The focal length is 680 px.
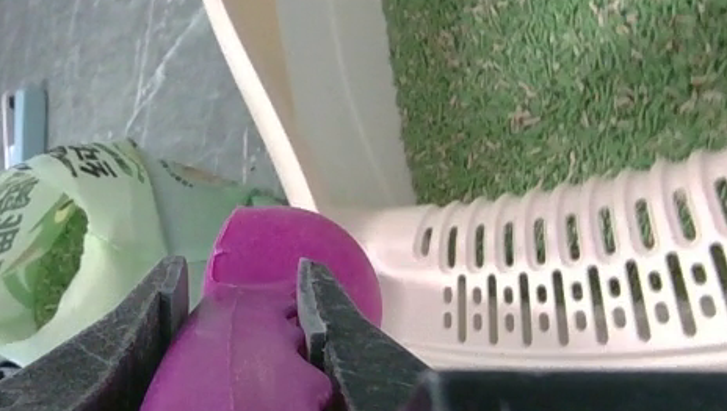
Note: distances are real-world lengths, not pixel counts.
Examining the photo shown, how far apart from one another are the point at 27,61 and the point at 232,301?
0.701 meters

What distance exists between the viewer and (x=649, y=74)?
0.295 metres

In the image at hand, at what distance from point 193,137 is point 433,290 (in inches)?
12.03

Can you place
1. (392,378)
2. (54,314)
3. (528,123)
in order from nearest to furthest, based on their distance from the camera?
1. (392,378)
2. (54,314)
3. (528,123)

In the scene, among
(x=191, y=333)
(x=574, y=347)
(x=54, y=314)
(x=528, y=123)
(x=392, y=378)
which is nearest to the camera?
(x=392, y=378)

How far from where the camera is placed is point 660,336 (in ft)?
0.736

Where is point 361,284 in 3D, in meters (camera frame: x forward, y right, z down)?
(0.176, -0.001, 0.020)

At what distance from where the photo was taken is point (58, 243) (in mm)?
309

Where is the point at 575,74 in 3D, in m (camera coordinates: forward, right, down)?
(0.315, 0.093, -0.059)

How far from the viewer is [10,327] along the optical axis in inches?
11.55

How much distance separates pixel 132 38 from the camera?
0.574 metres

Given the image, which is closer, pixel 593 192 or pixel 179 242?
pixel 593 192

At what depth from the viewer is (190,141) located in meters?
0.525

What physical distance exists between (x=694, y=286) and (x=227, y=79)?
0.359 meters

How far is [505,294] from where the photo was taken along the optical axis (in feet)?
0.859

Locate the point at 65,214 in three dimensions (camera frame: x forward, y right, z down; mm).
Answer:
(308, -142, 4)

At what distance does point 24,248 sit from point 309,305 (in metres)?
0.242

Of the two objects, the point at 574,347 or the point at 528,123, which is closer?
the point at 574,347

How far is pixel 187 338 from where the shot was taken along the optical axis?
0.347 ft

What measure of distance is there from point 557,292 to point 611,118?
0.097m

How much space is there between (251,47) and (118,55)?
34.8cm

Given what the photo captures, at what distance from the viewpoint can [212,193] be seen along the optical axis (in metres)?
0.418
